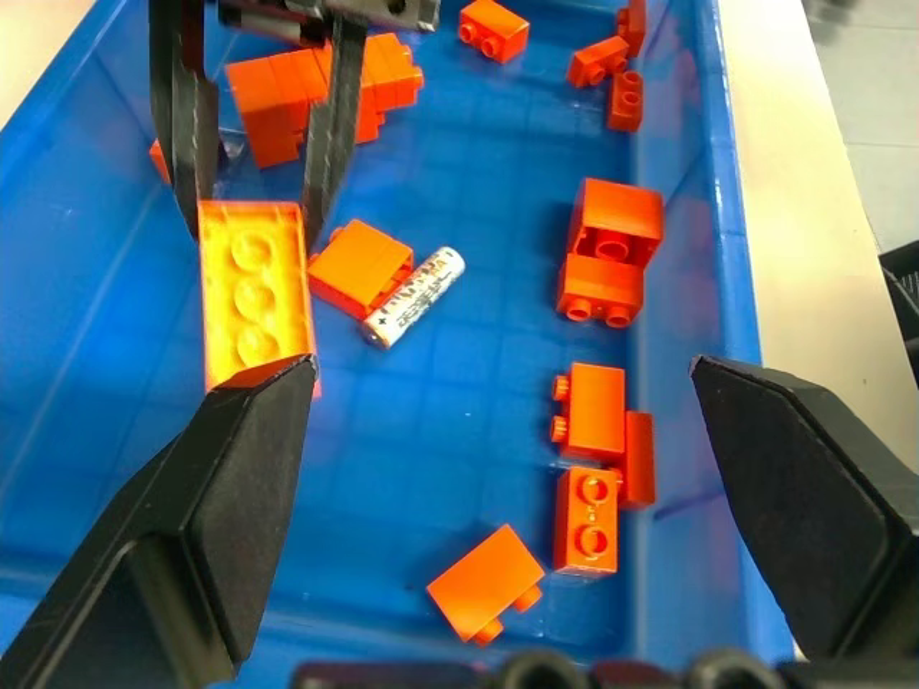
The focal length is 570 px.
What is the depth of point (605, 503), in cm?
16.8
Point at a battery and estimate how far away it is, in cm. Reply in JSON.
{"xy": [388, 323], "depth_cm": 19.5}
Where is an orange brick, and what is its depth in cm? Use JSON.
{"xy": [496, 577], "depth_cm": 15.9}
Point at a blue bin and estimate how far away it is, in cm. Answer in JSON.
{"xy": [428, 451], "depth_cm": 19.0}
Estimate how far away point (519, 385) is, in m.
0.202
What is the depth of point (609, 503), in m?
0.171
